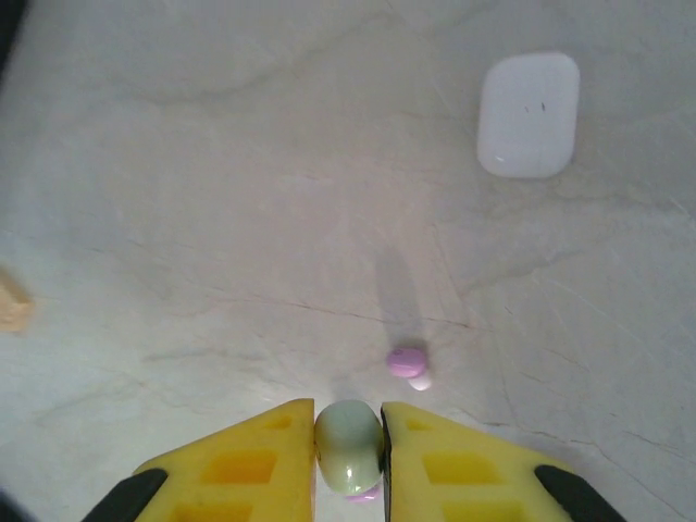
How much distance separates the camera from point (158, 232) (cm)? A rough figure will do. 31 centimetres
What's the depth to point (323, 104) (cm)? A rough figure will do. 26 centimetres
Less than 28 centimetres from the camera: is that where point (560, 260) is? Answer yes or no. yes
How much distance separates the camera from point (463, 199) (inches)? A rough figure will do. 9 inches
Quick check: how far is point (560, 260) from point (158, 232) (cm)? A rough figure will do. 26 centimetres
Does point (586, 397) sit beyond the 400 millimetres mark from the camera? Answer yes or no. no
